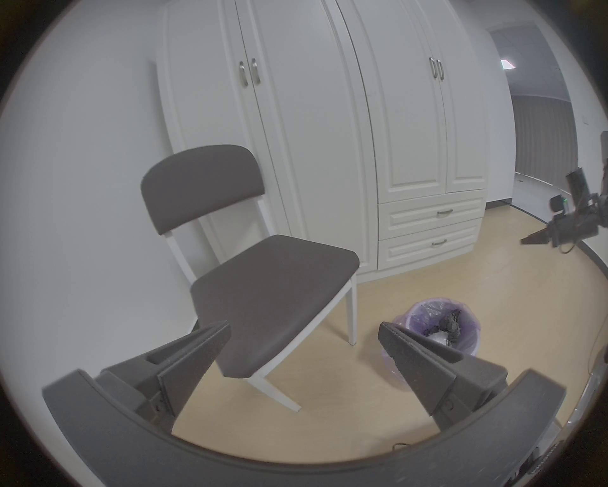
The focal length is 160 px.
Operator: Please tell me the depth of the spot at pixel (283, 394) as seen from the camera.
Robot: Roughly 31.6 centimetres.
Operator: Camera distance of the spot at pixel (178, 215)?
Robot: Roughly 39.1 centimetres.
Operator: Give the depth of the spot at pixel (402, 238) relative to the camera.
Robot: Roughly 75.3 centimetres.
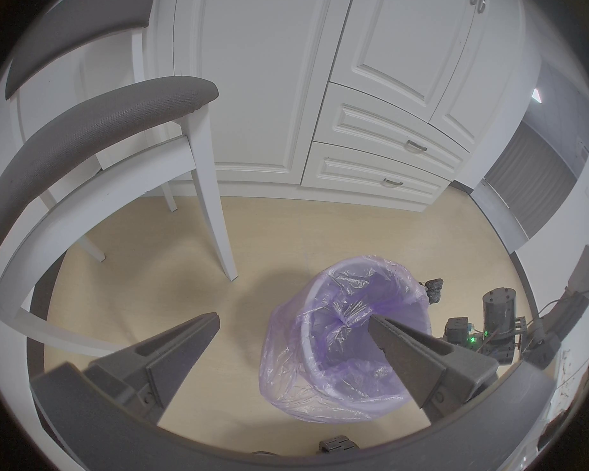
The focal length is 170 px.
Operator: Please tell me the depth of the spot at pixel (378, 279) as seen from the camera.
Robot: Roughly 26.5 centimetres.
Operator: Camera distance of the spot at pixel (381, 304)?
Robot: Roughly 27.6 centimetres.
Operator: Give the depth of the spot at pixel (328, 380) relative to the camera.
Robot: Roughly 15.0 centimetres.
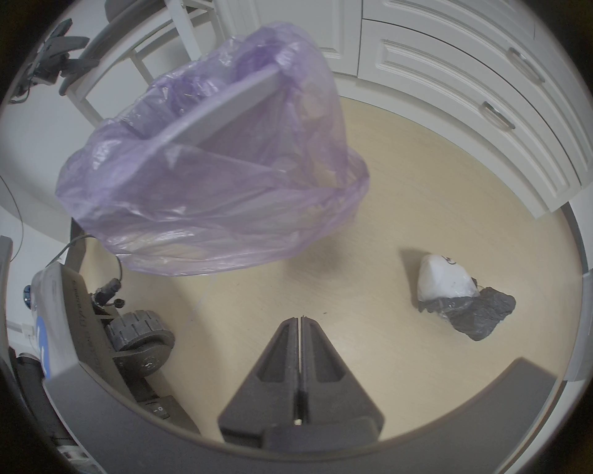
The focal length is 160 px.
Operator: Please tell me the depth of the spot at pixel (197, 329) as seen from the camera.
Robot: Roughly 24.3 centimetres.
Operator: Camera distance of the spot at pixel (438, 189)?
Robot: Roughly 27.6 centimetres.
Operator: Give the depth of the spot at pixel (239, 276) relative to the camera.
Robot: Roughly 26.8 centimetres.
